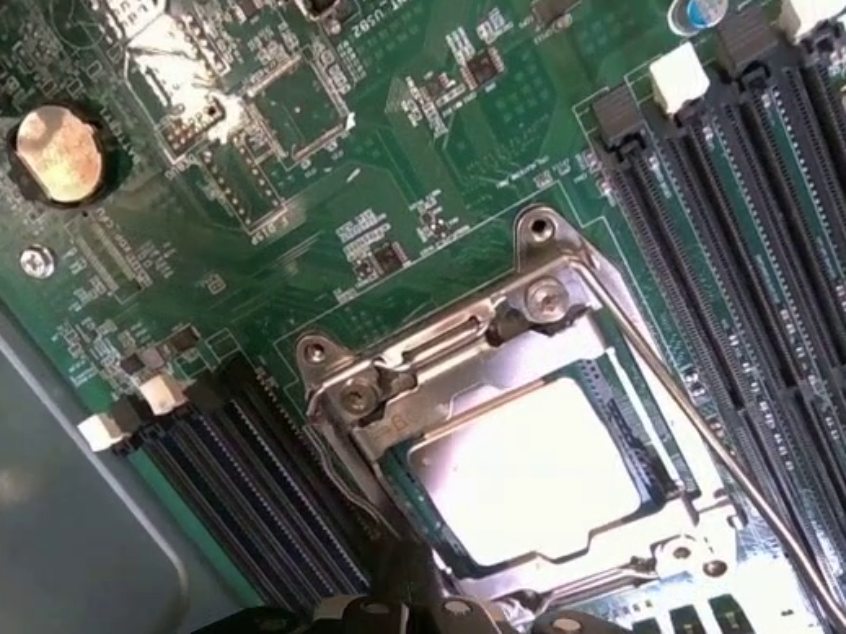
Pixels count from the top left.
What's the camera depth reading for the round coin battery near <59, 154>?

approximately 0.135 metres

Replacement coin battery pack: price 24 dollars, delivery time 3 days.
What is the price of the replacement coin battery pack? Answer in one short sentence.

The pack costs 24 dollars.

How broad is the round coin battery near <59, 154>?

approximately 0.020 metres

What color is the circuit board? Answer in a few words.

It is green.

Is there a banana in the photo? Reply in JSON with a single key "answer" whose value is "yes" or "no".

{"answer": "no"}

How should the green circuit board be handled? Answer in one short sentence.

Hold it by its edges and avoid touching the exposed components and contacts.

